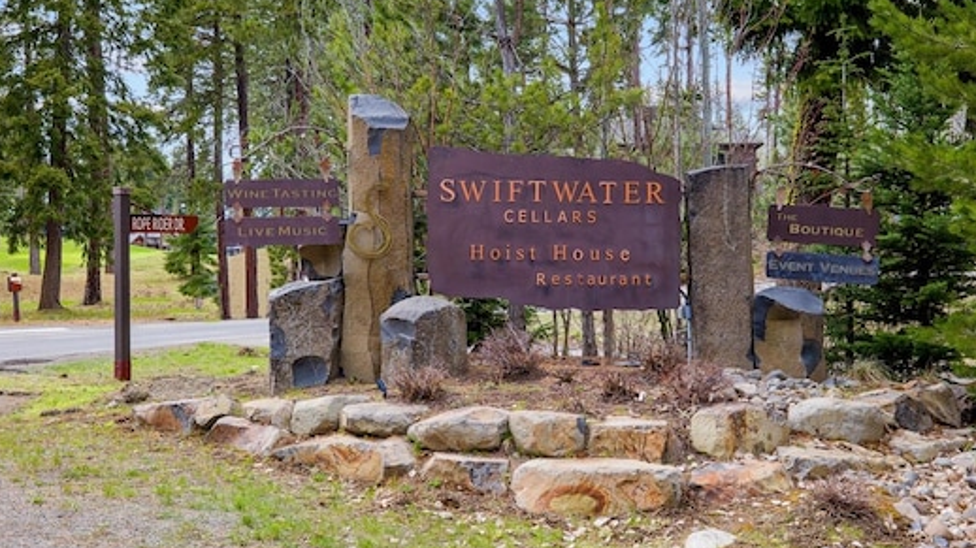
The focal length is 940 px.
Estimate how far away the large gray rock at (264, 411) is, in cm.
675.4
